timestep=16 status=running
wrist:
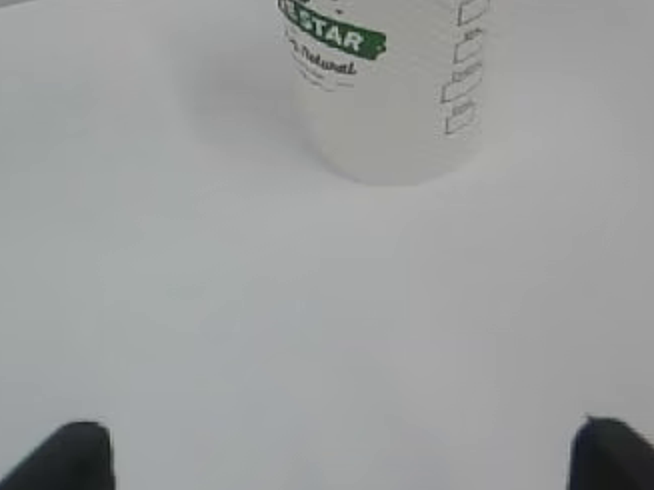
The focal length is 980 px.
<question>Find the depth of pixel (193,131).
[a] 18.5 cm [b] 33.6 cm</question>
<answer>[b] 33.6 cm</answer>
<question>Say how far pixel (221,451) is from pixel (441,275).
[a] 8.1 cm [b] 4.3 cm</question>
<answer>[a] 8.1 cm</answer>
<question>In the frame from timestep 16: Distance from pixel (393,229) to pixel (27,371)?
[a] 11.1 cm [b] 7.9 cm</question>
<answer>[a] 11.1 cm</answer>
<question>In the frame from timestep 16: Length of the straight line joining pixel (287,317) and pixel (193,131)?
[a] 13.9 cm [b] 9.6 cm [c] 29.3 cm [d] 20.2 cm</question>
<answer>[b] 9.6 cm</answer>
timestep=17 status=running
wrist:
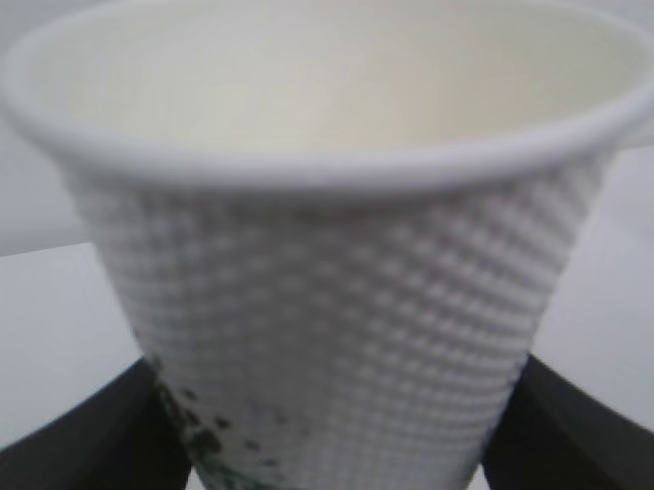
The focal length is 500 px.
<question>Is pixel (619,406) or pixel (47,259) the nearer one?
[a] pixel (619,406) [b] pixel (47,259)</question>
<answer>[a] pixel (619,406)</answer>
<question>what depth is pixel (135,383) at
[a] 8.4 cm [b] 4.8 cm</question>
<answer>[a] 8.4 cm</answer>
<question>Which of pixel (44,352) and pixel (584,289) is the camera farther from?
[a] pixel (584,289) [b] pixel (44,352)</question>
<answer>[a] pixel (584,289)</answer>
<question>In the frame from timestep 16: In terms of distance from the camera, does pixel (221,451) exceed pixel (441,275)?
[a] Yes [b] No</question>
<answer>[b] No</answer>
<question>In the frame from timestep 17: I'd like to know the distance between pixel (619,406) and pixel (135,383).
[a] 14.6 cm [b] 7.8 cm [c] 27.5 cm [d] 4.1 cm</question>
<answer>[c] 27.5 cm</answer>
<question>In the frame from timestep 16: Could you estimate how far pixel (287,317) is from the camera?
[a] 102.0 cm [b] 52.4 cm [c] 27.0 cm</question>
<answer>[c] 27.0 cm</answer>
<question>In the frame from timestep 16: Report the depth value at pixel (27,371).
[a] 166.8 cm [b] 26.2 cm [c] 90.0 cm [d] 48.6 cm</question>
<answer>[b] 26.2 cm</answer>
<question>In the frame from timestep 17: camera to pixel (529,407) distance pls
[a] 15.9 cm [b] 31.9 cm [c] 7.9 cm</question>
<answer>[c] 7.9 cm</answer>
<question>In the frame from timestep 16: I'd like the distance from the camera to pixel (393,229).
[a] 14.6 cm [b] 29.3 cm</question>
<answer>[b] 29.3 cm</answer>
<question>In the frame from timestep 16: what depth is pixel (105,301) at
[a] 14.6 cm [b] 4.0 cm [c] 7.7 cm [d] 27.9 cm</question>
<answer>[d] 27.9 cm</answer>
